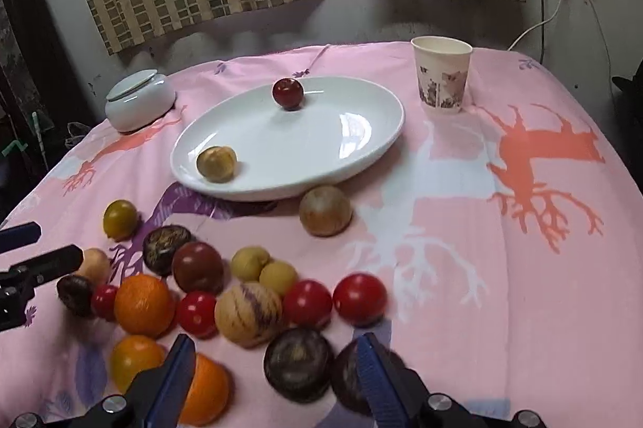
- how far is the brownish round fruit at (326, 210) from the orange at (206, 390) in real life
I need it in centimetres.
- 14.8 cm
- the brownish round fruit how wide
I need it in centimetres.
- 4.0 cm
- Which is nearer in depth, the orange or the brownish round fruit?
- the orange
